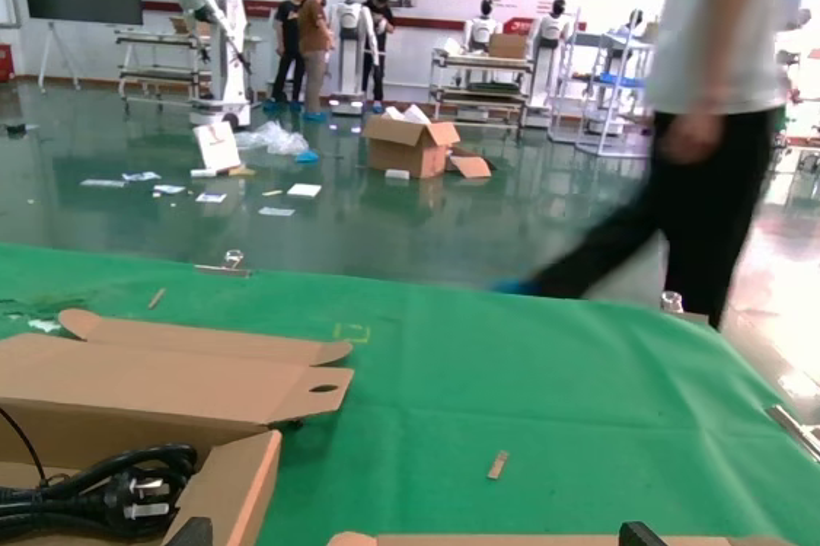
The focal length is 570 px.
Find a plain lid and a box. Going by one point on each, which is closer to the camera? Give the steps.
Plain lid: at (95, 329), depth ≈ 57.8 cm
Box: at (410, 147), depth ≈ 409.3 cm
Comparison: 57.8 < 409.3
Answer: plain lid
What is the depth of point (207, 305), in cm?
66.3
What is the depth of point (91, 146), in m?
4.20
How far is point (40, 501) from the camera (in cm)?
34.5
